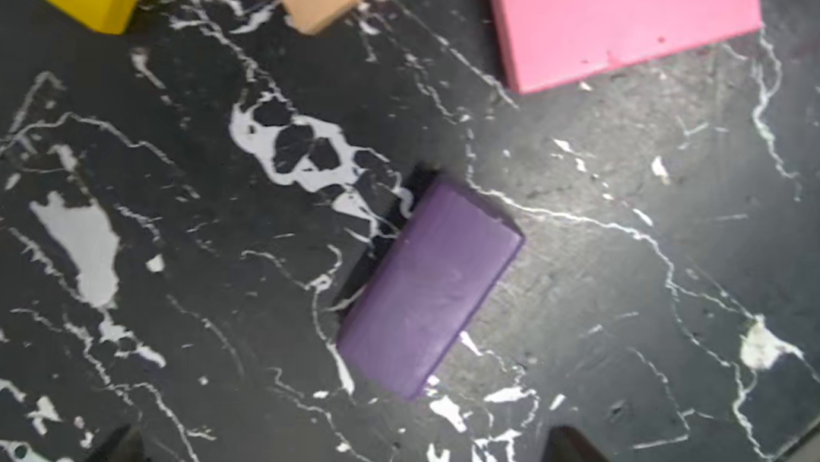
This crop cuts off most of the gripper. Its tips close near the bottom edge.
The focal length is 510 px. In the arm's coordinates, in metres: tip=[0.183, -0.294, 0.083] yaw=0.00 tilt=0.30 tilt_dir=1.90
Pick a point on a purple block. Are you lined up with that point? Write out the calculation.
Purple block: pixel (427, 286)
Spot straight below the gripper: (373, 309)
Gap right in the picture: about 0.016 m
Gap up in the picture: about 0.008 m
Picture right, in the arm's axes = (cos(yaw), sin(yaw)) = (cos(0.00), sin(0.00)) = (1.000, 0.000)
Picture up, in the arm's axes = (-sin(yaw), cos(yaw)) = (0.000, 1.000)
Move = gap right * picture right + gap up * picture up = 0.016 * (1.000, 0.000) + 0.008 * (0.000, 1.000) = (0.016, 0.008) m
Goal = tip + move = (0.183, -0.294) + (0.016, 0.008) = (0.199, -0.286) m
Length of the move = sqrt(0.016^2 + 0.008^2) = 0.018 m
Lined up (within 0.02 m)? 0.018 < 0.02, so yes
